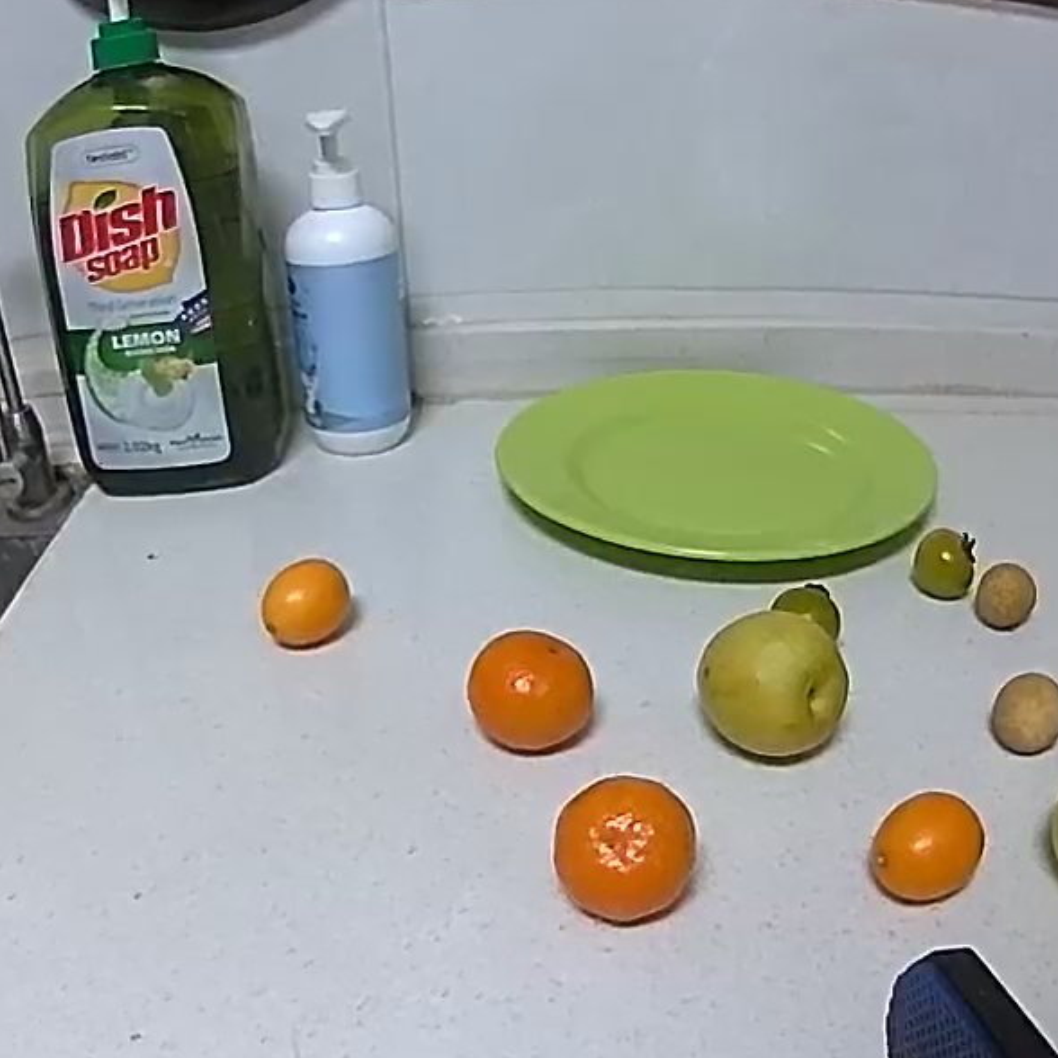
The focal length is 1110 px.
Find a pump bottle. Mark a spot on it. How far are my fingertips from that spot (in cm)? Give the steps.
Where the fingertips would meet: at (429, 930), depth ≈ 13.1 cm
Pump bottle: at (344, 299), depth ≈ 55.4 cm
Forward = object depth − fingertip depth = 55.4 − 13.1 = 42.3 cm
Right of the fingertips ≈ -4.5 cm
Down from the fingertips ≈ -21.3 cm
Total distance = √(forward² + right² + down²) = √(42.3² + (-4.5)² + (-21.3)²) = 47.6 cm
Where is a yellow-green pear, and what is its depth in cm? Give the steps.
Pixel: (771, 684)
Opposite edges: (772, 609), (772, 763)
Apparent span = 763 − 609 = 154 px
Physical span ≈ 5.2 cm
Distance = focal length × physical span ÷ apparent span = 1110 × 5.2 ÷ 154 = 37.5 cm
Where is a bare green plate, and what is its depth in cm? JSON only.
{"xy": [715, 470], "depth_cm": 55.2}
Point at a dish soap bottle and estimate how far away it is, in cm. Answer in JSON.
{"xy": [155, 281], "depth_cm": 51.6}
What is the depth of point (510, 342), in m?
0.648
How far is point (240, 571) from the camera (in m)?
0.510
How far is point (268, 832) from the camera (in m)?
0.361
